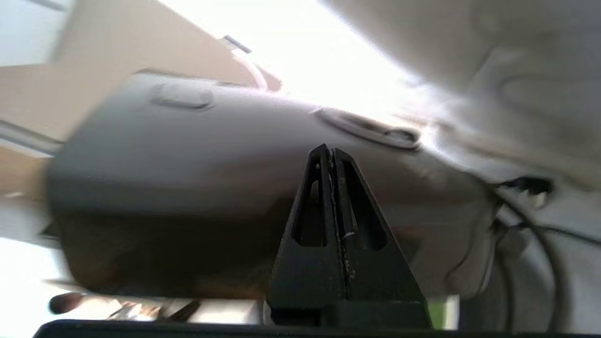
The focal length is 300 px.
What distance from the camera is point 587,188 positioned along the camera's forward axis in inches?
11.27
